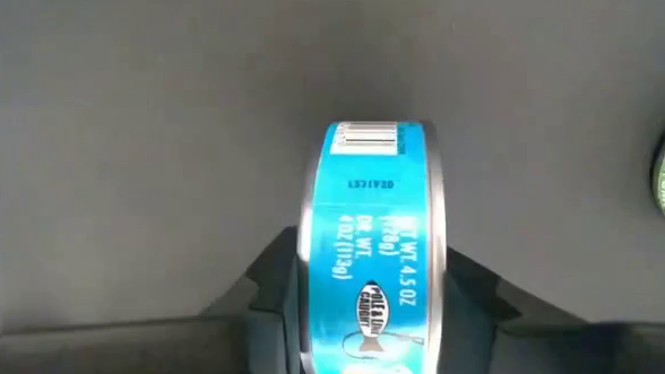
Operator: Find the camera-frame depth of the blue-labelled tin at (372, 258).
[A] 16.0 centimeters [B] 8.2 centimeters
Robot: B
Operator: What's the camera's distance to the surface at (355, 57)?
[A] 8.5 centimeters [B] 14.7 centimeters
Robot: B
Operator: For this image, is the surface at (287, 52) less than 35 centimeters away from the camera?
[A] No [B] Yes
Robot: B
